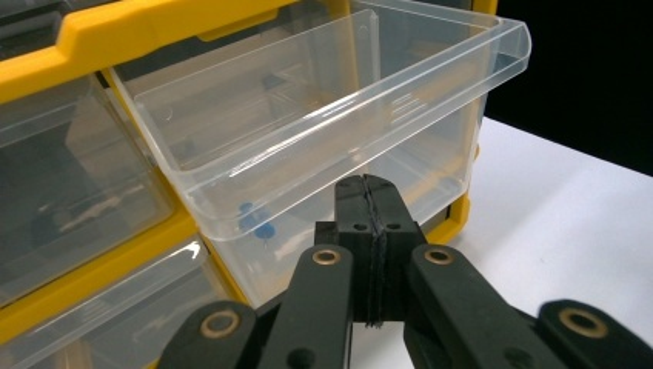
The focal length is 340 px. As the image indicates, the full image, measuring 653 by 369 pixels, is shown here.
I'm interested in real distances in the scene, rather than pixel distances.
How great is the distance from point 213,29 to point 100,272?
0.419 ft

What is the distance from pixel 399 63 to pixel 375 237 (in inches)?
4.41

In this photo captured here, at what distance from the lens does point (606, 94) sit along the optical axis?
92.8cm

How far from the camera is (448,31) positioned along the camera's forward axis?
0.442ft

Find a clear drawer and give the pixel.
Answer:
[331, 125]

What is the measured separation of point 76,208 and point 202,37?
0.308ft

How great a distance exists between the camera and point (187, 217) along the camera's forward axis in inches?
6.96

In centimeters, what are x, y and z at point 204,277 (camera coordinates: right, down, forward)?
(-7.8, 5.9, 21.0)

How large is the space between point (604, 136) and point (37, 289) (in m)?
1.299

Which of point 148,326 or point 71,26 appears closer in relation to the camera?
point 71,26

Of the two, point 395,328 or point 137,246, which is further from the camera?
point 395,328

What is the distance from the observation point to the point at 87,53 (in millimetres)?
116

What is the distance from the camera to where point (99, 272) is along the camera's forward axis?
0.162 m

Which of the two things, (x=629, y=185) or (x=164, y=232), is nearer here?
(x=164, y=232)

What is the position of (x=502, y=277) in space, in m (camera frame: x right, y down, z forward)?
(0.186, 0.099, 0.353)

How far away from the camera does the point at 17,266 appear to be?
0.145 m

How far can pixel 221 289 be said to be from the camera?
0.738 ft

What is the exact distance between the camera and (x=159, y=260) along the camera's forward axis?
0.587 ft
